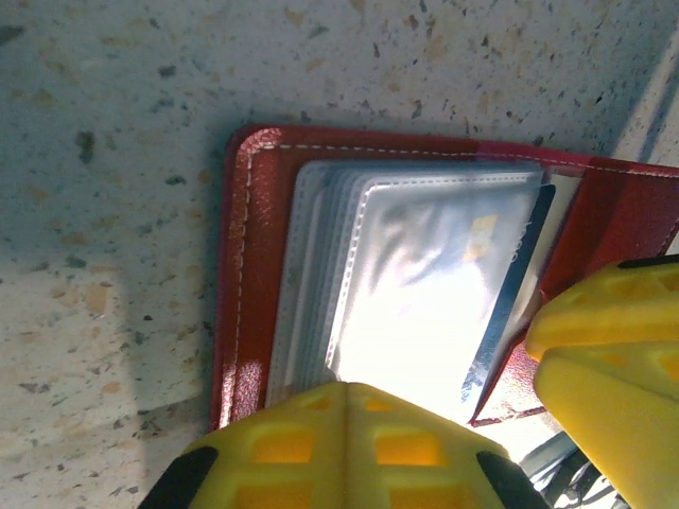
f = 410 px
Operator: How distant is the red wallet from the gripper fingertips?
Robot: The fingertips are 11.3 centimeters from the red wallet.
